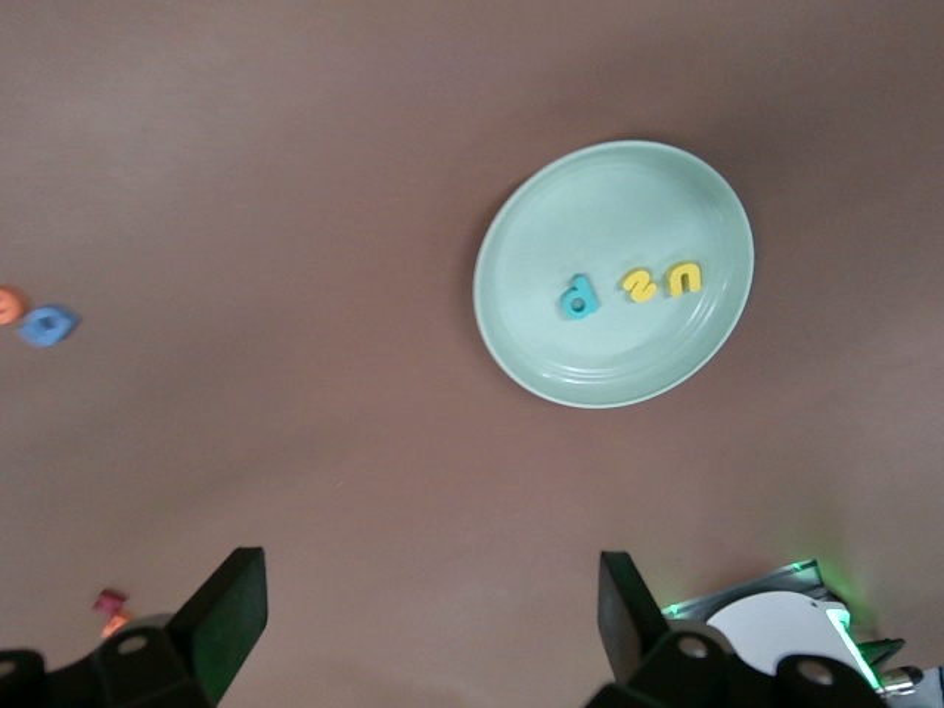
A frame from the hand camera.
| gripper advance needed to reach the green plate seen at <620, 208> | 9.9in |
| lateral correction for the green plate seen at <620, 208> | right |
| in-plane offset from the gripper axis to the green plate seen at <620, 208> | 4.5in right, then 5.3in up |
